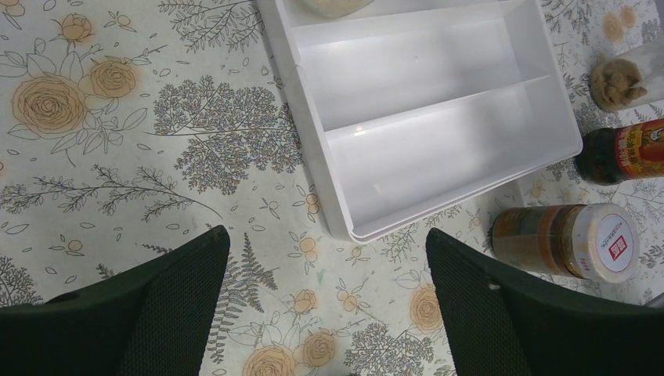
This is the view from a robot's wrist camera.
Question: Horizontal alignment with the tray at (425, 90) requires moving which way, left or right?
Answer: right

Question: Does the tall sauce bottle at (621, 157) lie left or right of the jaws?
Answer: right

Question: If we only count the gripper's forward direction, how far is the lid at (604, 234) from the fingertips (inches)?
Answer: 2.2 inches

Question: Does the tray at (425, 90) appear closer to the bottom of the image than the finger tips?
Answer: no

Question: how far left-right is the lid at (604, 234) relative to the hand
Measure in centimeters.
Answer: right: 20.6 centimeters

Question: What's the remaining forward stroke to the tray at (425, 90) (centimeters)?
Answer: 19.7 centimeters

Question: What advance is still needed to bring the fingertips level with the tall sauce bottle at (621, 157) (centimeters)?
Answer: 16.8 centimeters

